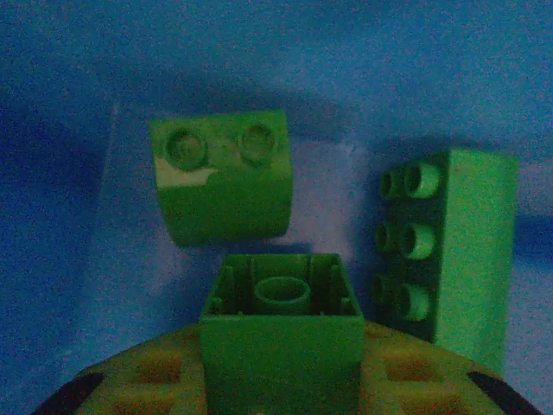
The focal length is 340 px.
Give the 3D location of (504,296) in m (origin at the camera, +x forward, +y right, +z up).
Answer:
(0.084, 0.057, -0.021)

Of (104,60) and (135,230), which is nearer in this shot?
(104,60)

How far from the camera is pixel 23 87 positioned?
0.064 m

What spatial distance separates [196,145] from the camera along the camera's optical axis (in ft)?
0.253

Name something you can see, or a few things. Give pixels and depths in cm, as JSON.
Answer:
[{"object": "long brick", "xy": [449, 251], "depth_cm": 8.2}, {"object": "curved brick", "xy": [223, 178], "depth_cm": 7.8}, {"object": "green brick", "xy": [281, 342], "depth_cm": 6.3}]

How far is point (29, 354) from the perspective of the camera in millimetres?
79

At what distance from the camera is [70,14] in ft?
0.210

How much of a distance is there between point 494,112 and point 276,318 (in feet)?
0.208

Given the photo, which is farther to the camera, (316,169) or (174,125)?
(316,169)

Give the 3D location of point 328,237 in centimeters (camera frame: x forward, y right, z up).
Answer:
(11.1, 1.7, -0.9)

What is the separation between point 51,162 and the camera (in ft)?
0.248

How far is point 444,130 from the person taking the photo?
84mm

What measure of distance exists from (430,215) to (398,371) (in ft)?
0.128

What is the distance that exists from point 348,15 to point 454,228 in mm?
55

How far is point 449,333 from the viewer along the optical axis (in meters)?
0.082

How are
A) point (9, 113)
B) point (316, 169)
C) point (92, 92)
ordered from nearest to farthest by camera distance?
1. point (9, 113)
2. point (92, 92)
3. point (316, 169)

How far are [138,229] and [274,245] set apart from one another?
0.042m

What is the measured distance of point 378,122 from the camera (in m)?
0.087
